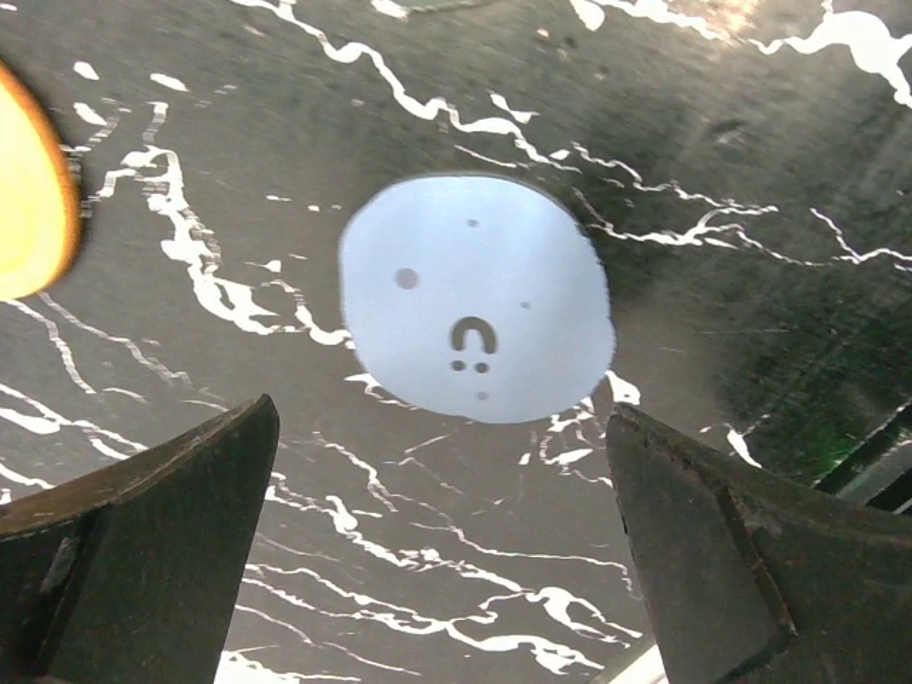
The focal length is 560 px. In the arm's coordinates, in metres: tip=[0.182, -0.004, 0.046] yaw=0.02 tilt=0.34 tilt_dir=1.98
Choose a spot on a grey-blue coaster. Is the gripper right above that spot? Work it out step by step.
Grey-blue coaster: pixel (476, 309)
Going straight down, the gripper lands at: (455, 345)
Offset right in the image ≈ 0.006 m
Offset up in the image ≈ 0.014 m
Image right, in the arm's axes = (cos(yaw), sin(yaw)) = (cos(0.02), sin(0.02)) = (1.000, 0.020)
Image up, in the arm's axes = (-sin(yaw), cos(yaw)) = (-0.020, 1.000)
Move = offset right * image right + offset up * image up = 0.006 * (1.000, 0.020) + 0.014 * (-0.020, 1.000) = (0.006, 0.014) m
Goal = tip + move = (0.182, -0.004) + (0.006, 0.014) = (0.188, 0.010) m
Distance to move = sqrt(0.006^2 + 0.014^2) = 0.015 m
Lined up (within 0.02 m)? 0.015 < 0.02, so yes
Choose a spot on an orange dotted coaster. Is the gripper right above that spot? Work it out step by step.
Orange dotted coaster: pixel (39, 200)
Going straight down, the gripper lands at: (455, 345)
Offset right in the image ≈ -0.127 m
Offset up in the image ≈ 0.045 m
Image right, in the arm's axes = (cos(yaw), sin(yaw)) = (cos(0.02), sin(0.02)) = (1.000, 0.020)
Image up, in the arm's axes = (-sin(yaw), cos(yaw)) = (-0.020, 1.000)
Move = offset right * image right + offset up * image up = -0.127 * (1.000, 0.020) + 0.045 * (-0.020, 1.000) = (-0.128, 0.042) m
Goal = tip + move = (0.182, -0.004) + (-0.128, 0.042) = (0.054, 0.038) m
Distance to move = sqrt((-0.128)^2 + 0.042^2) = 0.135 m
Lined up (within 0.02 m)? 0.135 >= 0.02, so no
